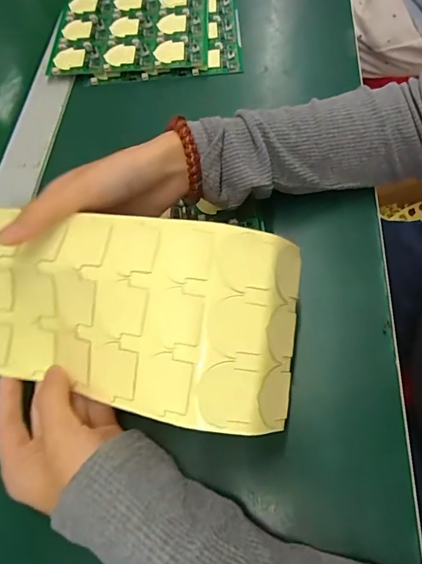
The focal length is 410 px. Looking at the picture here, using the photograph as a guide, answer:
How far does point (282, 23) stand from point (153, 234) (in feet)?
1.141

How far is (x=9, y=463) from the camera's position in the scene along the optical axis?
25.7 centimetres

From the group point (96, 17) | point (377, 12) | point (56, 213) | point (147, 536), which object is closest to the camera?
point (147, 536)

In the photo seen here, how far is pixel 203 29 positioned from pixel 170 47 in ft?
0.141

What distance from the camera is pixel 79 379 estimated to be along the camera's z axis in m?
0.262

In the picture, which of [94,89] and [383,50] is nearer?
[94,89]

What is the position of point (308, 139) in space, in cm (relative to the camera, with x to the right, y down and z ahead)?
(7.4, -10.9, 29.5)

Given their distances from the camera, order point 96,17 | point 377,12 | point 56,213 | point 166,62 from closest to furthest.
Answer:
point 56,213, point 166,62, point 96,17, point 377,12

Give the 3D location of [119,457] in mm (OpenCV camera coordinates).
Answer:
(-44, 88, 228)

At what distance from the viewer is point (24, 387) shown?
285 millimetres

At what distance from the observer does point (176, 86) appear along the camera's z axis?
1.401 ft

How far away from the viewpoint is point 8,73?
1.190 meters

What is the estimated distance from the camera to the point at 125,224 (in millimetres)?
253

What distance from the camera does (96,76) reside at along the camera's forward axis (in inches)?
16.98

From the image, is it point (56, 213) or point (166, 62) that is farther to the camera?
point (166, 62)

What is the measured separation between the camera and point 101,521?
213 millimetres

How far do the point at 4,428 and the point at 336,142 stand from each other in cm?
29.0

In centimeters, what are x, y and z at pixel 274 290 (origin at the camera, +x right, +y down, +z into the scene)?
(3.8, 0.3, 23.4)

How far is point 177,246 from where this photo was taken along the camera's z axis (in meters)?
0.235

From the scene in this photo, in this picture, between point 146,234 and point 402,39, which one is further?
point 402,39

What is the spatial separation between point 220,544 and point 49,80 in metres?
0.438

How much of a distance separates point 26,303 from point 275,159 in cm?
19.6

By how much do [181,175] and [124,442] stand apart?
17.3cm
